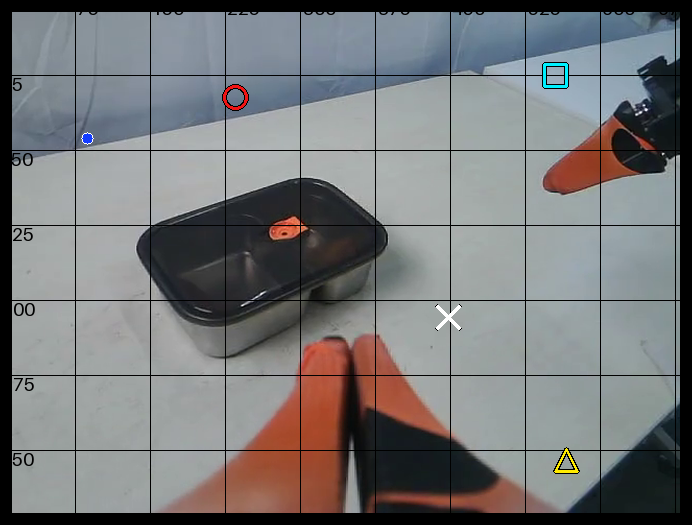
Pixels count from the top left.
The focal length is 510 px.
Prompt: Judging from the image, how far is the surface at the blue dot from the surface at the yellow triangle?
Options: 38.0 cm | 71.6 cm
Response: 71.6 cm

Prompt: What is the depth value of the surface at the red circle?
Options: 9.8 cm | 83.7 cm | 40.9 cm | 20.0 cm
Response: 83.7 cm

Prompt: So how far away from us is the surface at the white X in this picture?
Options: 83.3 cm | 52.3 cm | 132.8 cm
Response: 52.3 cm

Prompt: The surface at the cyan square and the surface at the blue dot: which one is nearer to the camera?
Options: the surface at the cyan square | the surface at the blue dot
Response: the surface at the blue dot

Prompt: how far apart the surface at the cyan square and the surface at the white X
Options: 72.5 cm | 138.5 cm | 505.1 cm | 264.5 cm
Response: 72.5 cm

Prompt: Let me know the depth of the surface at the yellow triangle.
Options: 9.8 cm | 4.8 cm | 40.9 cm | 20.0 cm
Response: 40.9 cm

